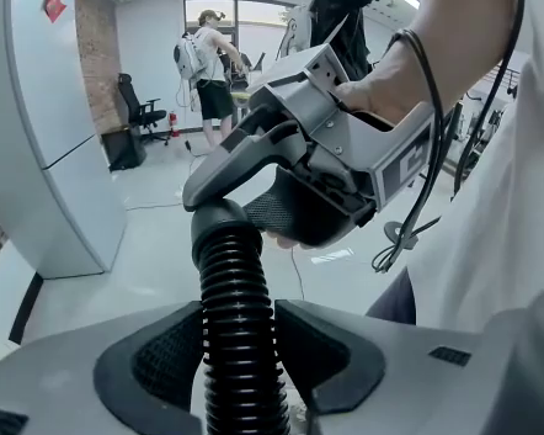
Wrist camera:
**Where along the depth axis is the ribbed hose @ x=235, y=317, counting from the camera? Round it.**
0.1 m

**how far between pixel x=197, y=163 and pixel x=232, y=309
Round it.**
2.2 m

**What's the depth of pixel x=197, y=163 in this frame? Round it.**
2.0 m

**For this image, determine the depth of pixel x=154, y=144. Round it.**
2.5 m

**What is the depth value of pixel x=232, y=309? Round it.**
0.1 m

